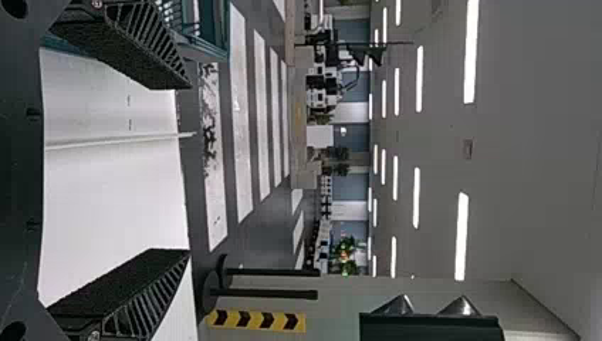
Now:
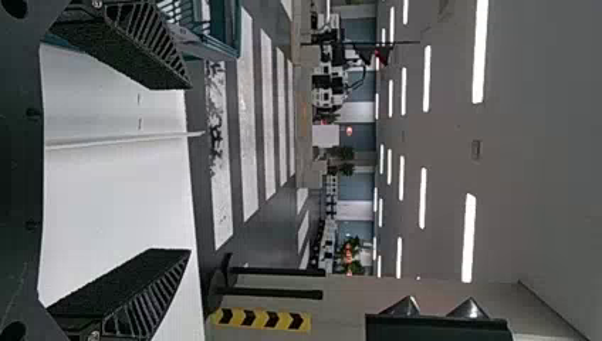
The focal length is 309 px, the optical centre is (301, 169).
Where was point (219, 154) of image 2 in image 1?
[213, 155]
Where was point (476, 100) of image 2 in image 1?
[467, 100]
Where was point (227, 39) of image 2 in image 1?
[217, 40]
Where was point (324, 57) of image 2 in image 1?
[318, 58]
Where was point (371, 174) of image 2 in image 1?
[365, 174]
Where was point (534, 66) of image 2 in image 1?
[524, 66]
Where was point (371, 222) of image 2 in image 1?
[365, 222]
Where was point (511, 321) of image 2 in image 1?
[503, 318]
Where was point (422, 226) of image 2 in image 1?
[416, 226]
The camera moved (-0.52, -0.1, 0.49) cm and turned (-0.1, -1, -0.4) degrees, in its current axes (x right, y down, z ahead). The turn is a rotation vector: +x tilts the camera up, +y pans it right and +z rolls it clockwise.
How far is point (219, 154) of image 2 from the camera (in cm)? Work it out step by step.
Same point in image 1: (213, 155)
Lens distortion: small
Corrected for the turn = (213, 155) rotated by (0.1, 1, 0.4) degrees = (219, 154)
Parallax in x = 219 - 219 = 0 px, too small to triangulate
Depth by eye: about 260.6 cm
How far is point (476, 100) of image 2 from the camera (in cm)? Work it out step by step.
Same point in image 1: (467, 100)
Lens distortion: small
Corrected for the turn = (467, 100) rotated by (0.1, 1, 0.4) degrees = (475, 100)
Parallax in x = 475 - 476 = -1 px, too small to triangulate
Depth by eye: about 374.5 cm
